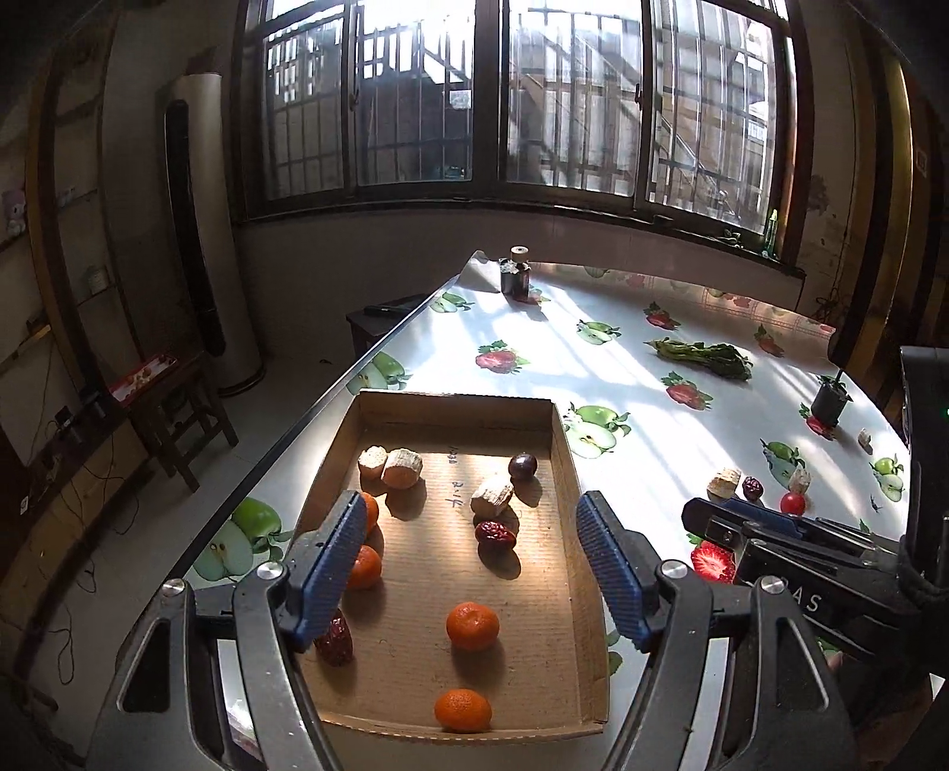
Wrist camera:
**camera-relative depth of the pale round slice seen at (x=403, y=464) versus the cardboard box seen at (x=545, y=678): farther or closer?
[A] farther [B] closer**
A

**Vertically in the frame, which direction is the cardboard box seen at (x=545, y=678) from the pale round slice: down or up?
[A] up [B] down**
B

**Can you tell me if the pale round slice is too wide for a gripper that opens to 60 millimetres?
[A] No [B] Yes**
A

